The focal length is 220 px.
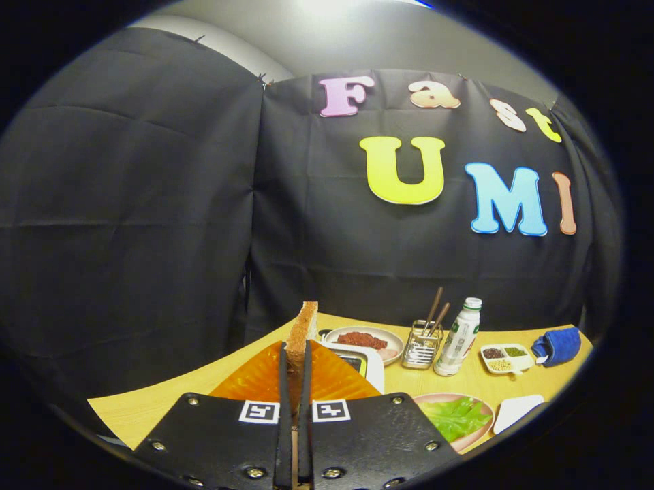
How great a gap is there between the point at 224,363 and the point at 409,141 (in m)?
0.988

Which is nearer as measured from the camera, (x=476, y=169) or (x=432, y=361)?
(x=432, y=361)

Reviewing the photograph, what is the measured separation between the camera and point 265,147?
0.907m

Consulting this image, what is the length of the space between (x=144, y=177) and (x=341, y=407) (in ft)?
2.484

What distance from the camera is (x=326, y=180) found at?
81.4cm

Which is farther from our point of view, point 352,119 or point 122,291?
point 352,119

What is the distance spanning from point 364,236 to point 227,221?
1.680 ft

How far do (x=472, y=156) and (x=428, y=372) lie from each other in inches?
32.18

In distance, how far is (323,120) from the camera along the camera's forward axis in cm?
84.4

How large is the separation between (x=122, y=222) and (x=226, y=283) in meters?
0.473

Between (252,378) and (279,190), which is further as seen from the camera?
(279,190)

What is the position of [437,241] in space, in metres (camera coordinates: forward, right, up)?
(0.685, 0.373, 0.015)

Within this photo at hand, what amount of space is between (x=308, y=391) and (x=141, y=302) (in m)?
0.681

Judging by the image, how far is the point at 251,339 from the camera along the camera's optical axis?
35.13 inches

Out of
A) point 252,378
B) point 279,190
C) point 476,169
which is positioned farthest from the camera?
point 279,190

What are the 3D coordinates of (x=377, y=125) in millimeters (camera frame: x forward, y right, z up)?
(773, 220, 557)

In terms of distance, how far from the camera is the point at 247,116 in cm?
83.5

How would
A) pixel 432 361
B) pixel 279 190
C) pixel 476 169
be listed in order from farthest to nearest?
pixel 279 190, pixel 476 169, pixel 432 361

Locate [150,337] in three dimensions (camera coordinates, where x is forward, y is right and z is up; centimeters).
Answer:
(47.8, -54.6, -33.7)

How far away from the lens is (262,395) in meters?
0.071

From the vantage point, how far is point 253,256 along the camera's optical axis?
904 mm

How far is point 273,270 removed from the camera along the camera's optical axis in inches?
34.15

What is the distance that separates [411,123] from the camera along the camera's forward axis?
72.9cm
